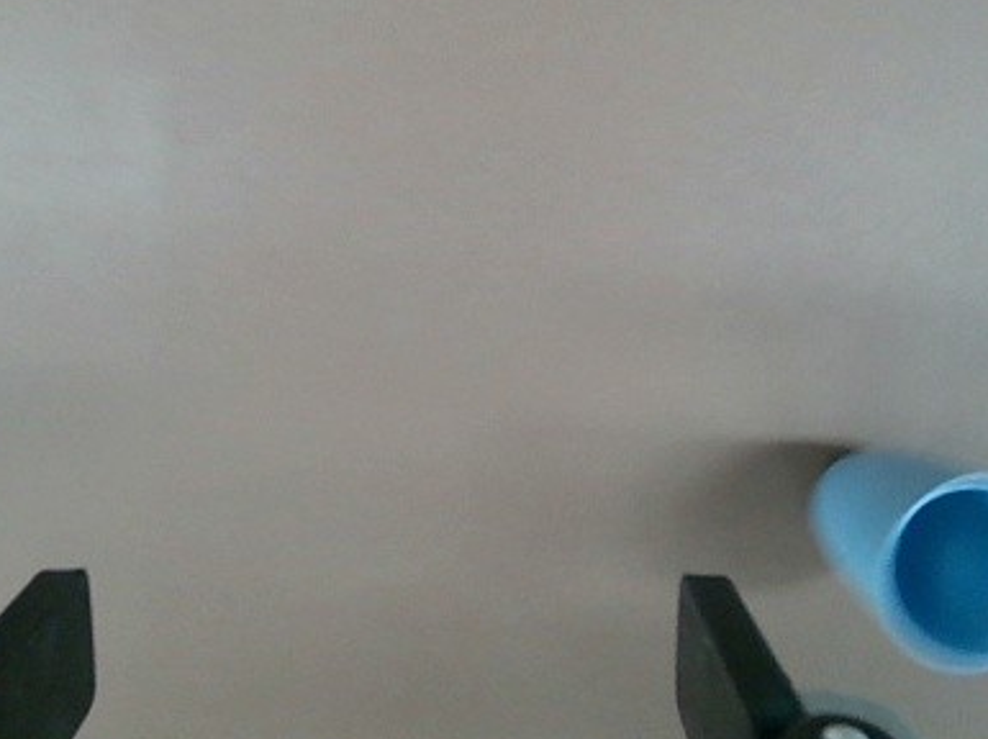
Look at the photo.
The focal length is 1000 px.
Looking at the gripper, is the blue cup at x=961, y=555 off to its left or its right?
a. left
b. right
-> b.
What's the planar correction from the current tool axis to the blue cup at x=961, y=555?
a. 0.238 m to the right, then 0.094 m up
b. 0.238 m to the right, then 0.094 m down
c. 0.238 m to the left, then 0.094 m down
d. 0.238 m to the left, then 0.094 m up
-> b.
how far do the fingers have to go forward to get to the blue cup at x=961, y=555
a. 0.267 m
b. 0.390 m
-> a.
